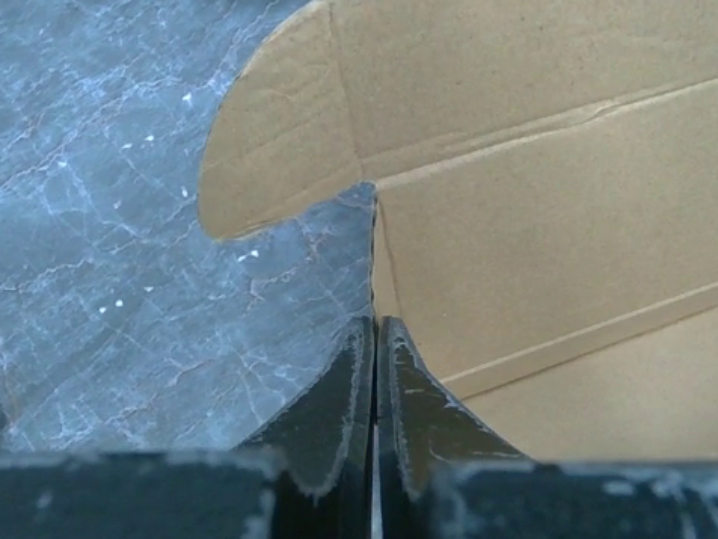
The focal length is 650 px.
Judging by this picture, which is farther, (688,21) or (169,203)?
(169,203)

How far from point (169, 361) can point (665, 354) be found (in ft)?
0.680

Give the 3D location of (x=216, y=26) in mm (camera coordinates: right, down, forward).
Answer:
(-69, -118, 317)

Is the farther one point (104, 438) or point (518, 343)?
point (104, 438)

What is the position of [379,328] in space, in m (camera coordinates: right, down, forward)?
(0.004, 0.012, 0.135)

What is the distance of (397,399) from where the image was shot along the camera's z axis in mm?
96

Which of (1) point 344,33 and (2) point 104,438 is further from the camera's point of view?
(2) point 104,438

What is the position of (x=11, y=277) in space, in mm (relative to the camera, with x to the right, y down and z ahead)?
(-150, 3, 287)

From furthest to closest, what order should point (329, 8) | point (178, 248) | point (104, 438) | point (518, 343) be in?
1. point (178, 248)
2. point (104, 438)
3. point (518, 343)
4. point (329, 8)

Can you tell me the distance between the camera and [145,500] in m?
0.034

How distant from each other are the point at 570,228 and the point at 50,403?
0.217m

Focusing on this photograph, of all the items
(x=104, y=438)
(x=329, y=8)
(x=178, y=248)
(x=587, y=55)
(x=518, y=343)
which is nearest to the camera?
(x=329, y=8)

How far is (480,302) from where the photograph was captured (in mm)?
195

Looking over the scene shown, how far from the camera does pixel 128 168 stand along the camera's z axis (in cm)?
29.9

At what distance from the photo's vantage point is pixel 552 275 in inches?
7.68

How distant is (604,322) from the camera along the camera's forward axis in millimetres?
222

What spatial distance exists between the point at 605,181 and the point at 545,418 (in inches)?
4.87

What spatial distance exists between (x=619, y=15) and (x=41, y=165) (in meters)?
0.258

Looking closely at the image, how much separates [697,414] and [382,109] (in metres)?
0.205

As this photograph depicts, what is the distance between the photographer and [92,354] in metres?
0.277

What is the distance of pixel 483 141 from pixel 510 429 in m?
0.149

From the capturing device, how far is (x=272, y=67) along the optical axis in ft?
0.402

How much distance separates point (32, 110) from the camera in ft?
1.007
